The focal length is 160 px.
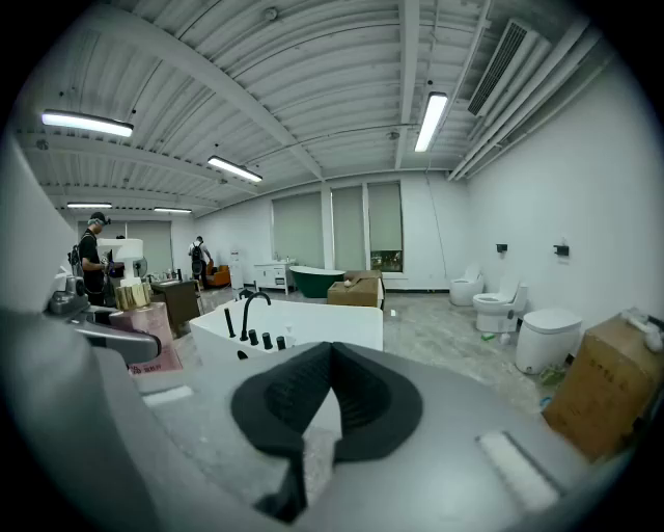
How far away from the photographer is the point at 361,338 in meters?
0.893

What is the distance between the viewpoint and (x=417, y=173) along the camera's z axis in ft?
10.015

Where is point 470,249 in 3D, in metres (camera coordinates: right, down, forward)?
(3.035, -0.316, 2.836)

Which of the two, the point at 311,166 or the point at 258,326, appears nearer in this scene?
the point at 258,326

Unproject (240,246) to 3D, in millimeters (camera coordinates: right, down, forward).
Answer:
(-2967, -548, 4526)

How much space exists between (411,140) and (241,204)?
485.7cm

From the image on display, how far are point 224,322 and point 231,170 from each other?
2.582 meters

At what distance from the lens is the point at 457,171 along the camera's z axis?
7.786ft

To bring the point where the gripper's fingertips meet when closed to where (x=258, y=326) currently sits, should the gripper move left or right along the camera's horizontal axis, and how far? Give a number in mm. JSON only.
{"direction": "left", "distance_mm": 598}

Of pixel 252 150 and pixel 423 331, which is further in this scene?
pixel 252 150

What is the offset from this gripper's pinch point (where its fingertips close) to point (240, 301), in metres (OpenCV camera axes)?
(-1.030, 0.365, 1.456)

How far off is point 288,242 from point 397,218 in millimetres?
2863

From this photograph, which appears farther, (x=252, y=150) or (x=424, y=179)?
(x=424, y=179)

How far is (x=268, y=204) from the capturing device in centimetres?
413.1

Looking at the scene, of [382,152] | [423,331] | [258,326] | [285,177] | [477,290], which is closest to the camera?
[258,326]

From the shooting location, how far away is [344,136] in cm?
218.4

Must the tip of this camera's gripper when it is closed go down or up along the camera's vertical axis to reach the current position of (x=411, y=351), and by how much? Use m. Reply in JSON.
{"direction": "down", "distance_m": 0.867}

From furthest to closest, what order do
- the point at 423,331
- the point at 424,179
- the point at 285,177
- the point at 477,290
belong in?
the point at 285,177
the point at 424,179
the point at 477,290
the point at 423,331

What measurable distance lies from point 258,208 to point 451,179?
509.0 centimetres

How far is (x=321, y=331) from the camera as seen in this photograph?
3.464 ft

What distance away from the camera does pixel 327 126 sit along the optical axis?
1928 mm

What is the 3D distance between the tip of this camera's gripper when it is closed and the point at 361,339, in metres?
0.888

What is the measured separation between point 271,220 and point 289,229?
2.087ft

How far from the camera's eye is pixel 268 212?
415.2 cm

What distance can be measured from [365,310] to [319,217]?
3107mm

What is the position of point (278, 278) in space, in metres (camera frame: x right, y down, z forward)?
(-1.362, 0.366, 3.731)

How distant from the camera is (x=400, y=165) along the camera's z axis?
9.481ft
